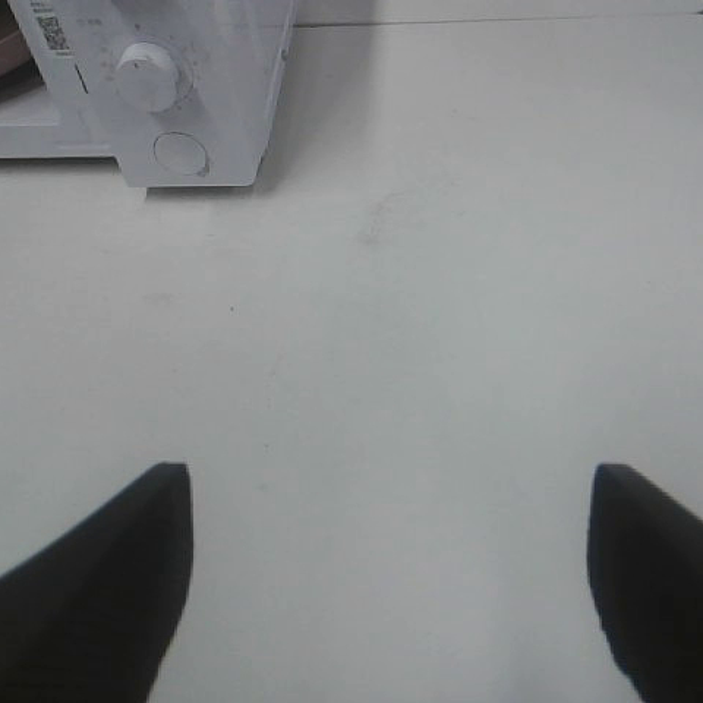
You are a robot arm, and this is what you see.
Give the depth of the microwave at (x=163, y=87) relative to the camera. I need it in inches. 17.3 inches.
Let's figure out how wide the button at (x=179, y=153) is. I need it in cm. 3.5 centimeters.
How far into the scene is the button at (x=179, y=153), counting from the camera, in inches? 19.5 inches.
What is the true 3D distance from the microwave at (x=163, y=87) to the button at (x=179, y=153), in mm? 63 millimeters.
